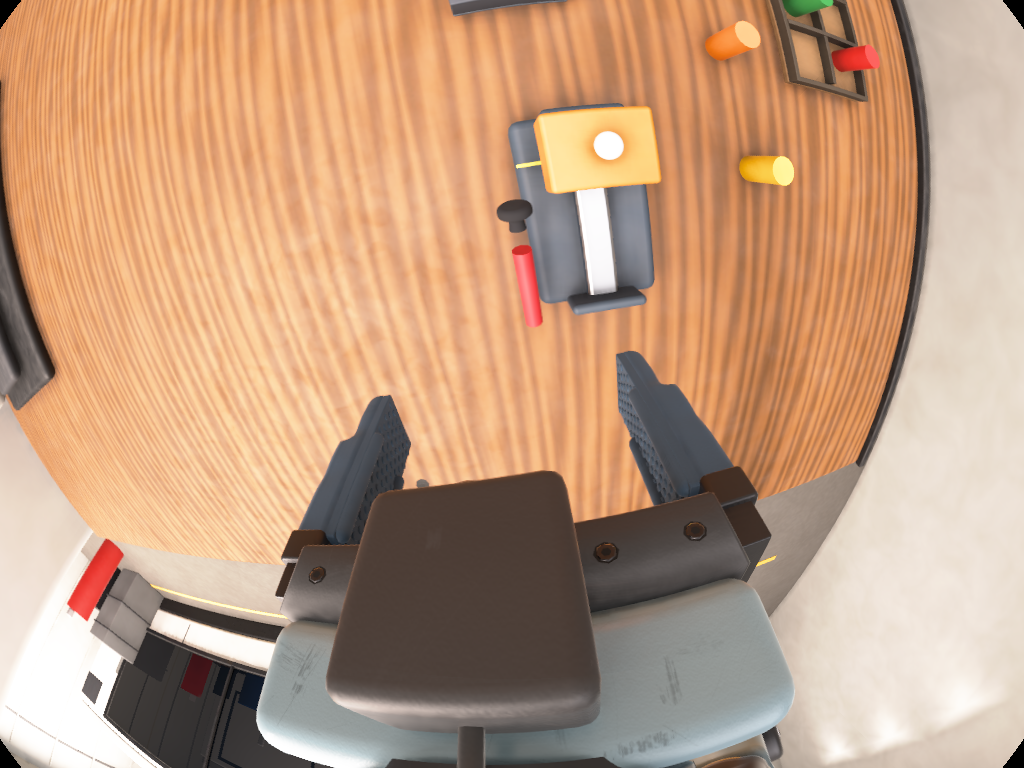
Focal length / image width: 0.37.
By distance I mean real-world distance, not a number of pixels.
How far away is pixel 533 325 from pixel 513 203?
0.369 ft

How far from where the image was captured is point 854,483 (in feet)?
7.062

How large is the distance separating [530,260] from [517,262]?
0.010 meters

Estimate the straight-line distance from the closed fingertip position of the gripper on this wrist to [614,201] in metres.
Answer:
0.247

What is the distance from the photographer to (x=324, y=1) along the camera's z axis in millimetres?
201

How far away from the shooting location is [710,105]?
274 millimetres

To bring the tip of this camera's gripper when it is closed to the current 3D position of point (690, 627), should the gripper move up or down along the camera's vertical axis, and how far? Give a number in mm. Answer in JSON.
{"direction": "down", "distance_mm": 31}

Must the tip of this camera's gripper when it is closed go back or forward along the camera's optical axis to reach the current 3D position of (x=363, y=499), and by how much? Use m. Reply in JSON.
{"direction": "back", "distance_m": 0.047}

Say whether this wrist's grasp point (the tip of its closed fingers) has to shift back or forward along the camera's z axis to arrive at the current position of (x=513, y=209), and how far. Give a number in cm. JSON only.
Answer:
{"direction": "forward", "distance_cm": 8.2}

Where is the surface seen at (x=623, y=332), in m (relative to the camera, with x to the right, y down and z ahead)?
(0.125, -0.058, 0.405)

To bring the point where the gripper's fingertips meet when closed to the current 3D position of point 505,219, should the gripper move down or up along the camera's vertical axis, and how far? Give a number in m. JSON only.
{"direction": "up", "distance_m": 0.122}

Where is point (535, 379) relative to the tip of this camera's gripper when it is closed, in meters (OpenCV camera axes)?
(0.029, -0.013, 0.274)

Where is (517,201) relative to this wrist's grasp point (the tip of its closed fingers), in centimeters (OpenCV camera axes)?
(0.6, -13.9, 9.0)

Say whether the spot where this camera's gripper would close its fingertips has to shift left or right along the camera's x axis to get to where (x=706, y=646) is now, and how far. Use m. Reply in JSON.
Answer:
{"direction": "right", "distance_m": 0.032}

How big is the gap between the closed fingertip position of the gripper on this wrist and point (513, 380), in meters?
0.274

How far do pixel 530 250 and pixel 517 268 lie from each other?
1.8 cm

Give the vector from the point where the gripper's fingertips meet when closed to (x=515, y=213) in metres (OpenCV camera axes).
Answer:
(0.005, -0.124, 0.081)

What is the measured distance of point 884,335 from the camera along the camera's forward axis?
1.343 feet

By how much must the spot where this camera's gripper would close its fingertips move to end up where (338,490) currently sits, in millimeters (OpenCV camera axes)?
(-51, 25, -53)

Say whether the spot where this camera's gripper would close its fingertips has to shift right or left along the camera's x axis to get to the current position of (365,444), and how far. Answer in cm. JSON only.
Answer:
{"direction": "left", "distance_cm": 5.0}
